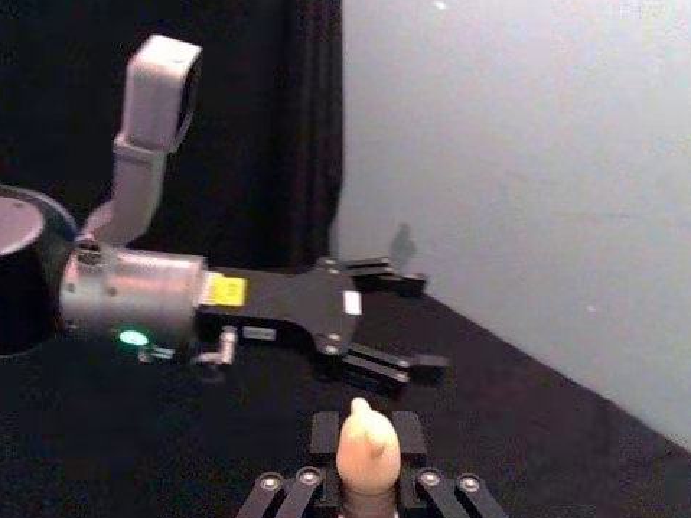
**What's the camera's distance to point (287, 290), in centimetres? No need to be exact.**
Around 35 centimetres.

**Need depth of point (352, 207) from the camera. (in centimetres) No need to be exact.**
Close to 96 centimetres.

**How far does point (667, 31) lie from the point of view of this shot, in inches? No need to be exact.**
About 18 inches.

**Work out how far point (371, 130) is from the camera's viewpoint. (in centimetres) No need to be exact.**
I'd say 88 centimetres.

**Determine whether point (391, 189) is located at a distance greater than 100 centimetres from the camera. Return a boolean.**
false

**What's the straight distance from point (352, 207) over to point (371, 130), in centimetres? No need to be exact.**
roughly 14 centimetres

